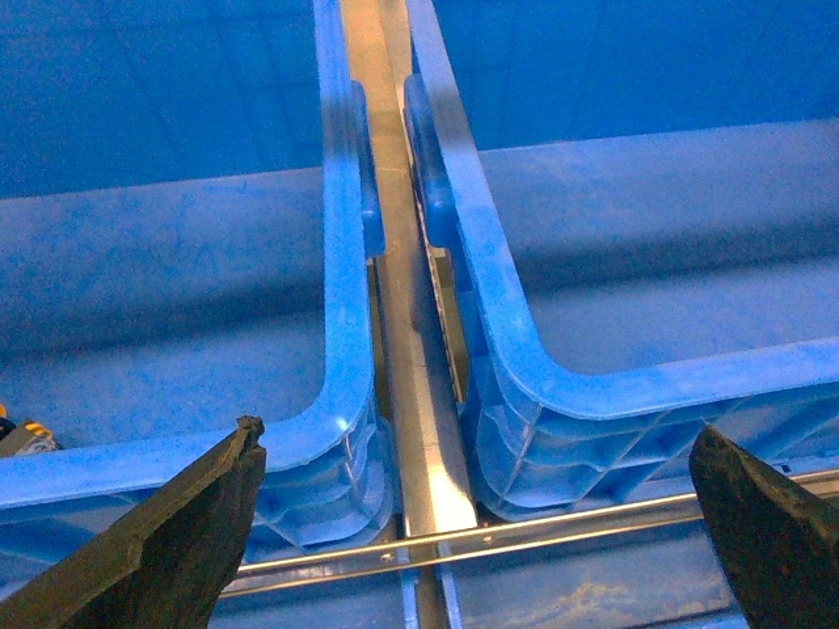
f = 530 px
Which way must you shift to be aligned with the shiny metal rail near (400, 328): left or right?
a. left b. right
a.
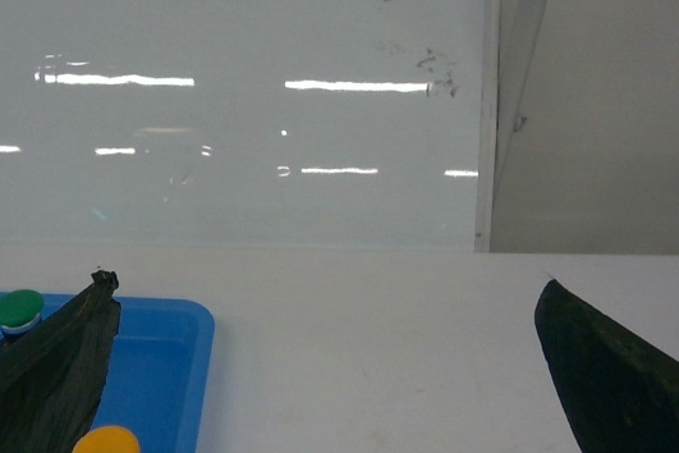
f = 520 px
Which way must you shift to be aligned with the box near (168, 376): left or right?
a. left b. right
a.
